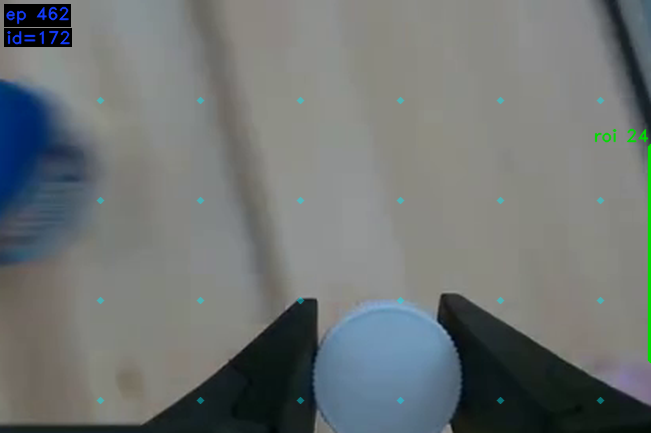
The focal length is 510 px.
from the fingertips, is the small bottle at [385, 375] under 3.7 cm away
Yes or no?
Yes.

